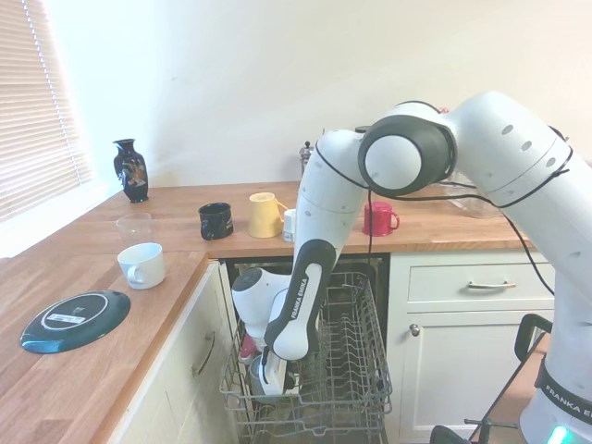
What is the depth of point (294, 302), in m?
0.634
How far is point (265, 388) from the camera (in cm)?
77.1
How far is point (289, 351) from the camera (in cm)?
66.4
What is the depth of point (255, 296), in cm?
72.6
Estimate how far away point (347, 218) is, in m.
0.612
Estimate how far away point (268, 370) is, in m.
0.760
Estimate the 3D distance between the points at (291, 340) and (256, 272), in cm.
16.2
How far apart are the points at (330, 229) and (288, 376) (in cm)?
45.3
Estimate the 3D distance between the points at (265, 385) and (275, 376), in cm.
2.7
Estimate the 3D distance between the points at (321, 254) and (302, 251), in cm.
3.6
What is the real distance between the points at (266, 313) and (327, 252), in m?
0.230
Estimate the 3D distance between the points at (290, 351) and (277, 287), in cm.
13.1
